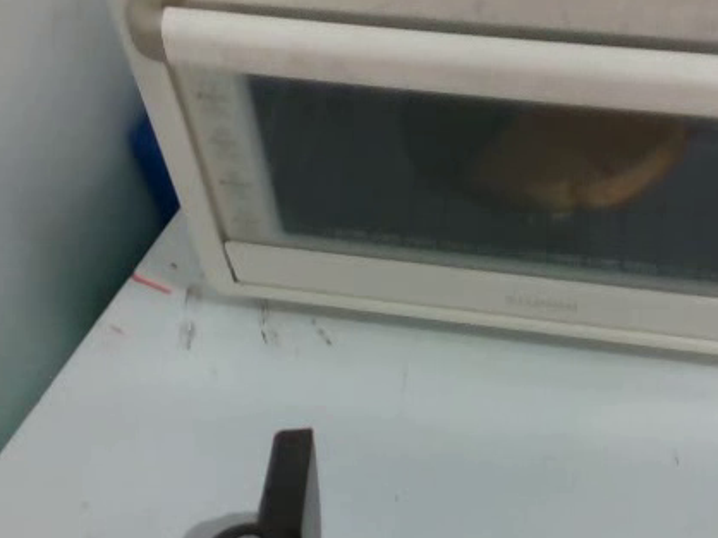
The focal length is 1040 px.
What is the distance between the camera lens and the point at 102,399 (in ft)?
2.262

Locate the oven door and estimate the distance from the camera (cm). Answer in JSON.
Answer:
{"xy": [553, 186], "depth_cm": 57.0}

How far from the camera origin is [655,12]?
43.8 cm

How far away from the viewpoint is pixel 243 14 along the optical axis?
482 mm

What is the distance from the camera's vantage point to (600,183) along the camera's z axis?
55.9 cm

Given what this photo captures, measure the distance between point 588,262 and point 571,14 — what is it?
203mm

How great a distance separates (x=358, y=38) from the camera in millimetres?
440

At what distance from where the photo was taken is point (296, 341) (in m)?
0.704

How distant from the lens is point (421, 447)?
0.647m

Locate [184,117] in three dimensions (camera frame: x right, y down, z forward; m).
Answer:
(-0.095, -0.082, 0.573)

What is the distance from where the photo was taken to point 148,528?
63.0 cm

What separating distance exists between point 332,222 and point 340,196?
0.092 feet

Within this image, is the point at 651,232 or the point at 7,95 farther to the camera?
the point at 7,95

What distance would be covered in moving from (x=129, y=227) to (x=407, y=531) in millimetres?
443

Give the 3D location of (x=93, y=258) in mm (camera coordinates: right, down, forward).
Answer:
(-223, -8, 884)

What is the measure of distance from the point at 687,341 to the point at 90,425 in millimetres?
385
